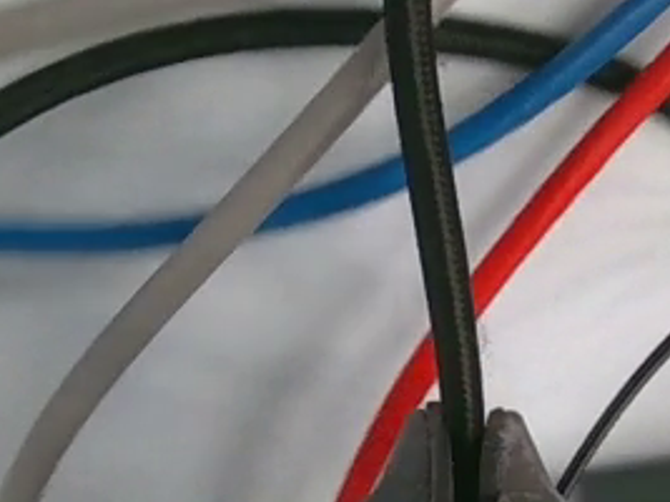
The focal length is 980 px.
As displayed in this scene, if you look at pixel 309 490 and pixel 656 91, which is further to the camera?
pixel 309 490

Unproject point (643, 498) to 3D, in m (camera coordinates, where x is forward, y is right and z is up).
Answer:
(0.177, 0.058, -0.047)

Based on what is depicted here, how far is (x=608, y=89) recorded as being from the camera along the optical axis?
0.160m

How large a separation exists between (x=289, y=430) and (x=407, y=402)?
29 millimetres

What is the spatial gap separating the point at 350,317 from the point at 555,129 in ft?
0.162

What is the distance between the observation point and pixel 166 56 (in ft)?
0.529

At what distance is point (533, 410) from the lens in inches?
7.22

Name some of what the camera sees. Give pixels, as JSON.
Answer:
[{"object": "thin black cable", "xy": [432, 139]}]

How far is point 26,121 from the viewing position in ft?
0.554

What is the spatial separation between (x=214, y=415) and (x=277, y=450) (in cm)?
1.4

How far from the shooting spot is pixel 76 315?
0.180 m

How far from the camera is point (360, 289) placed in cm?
17.7

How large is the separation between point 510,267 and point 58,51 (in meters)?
0.079

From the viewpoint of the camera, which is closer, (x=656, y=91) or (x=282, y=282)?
(x=656, y=91)

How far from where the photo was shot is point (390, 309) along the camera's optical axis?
177 millimetres

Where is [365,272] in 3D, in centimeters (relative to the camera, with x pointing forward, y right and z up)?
(17.5, 0.6, -0.4)

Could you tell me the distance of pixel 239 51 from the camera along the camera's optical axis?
0.162 metres
